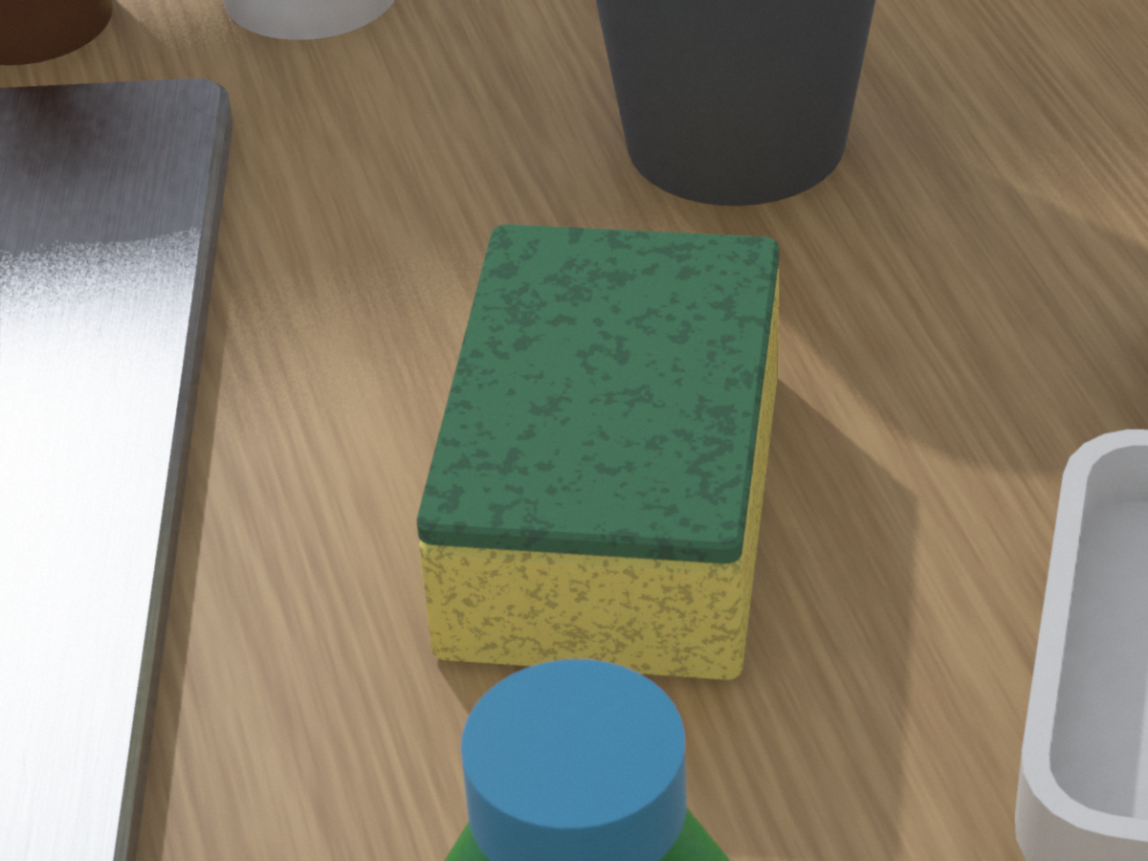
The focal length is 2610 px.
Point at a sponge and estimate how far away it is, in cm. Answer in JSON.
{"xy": [605, 452], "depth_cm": 53.0}
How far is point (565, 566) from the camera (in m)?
0.518
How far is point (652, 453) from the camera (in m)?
0.529
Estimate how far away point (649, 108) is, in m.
0.643
